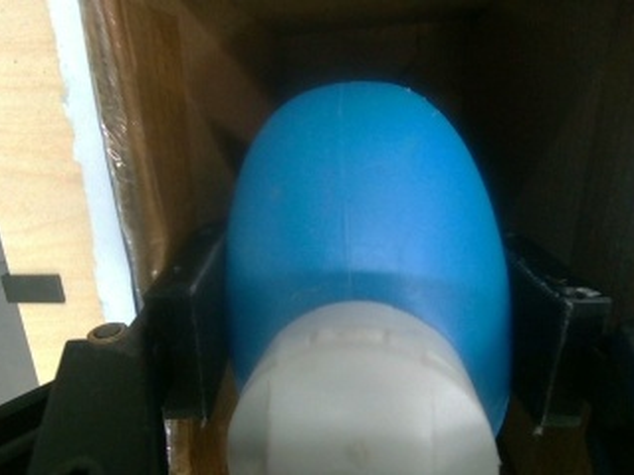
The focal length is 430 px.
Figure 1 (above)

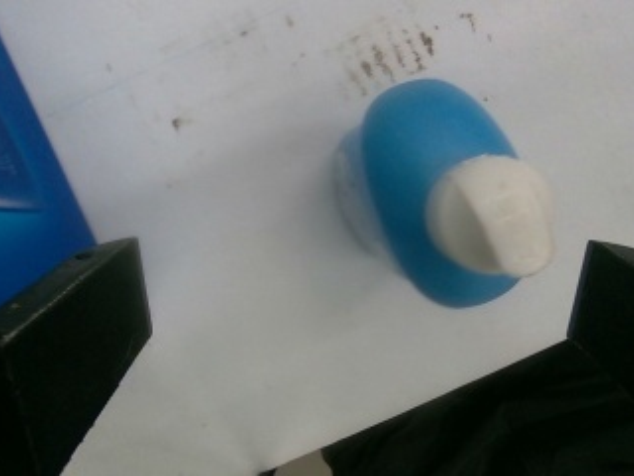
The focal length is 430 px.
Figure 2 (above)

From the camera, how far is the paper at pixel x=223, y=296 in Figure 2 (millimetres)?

306mm

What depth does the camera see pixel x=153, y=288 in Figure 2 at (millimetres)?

303mm

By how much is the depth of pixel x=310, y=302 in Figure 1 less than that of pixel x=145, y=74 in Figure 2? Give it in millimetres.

210mm

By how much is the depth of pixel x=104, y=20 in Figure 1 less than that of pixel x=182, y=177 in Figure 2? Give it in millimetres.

228mm

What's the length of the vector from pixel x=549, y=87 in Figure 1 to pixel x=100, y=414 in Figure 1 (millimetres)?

133mm

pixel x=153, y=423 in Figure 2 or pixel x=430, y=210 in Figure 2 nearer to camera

pixel x=430, y=210 in Figure 2

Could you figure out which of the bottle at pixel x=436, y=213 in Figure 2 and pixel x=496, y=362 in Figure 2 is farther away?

pixel x=496, y=362 in Figure 2

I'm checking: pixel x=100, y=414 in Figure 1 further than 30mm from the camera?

yes

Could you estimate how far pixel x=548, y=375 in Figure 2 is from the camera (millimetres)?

383mm

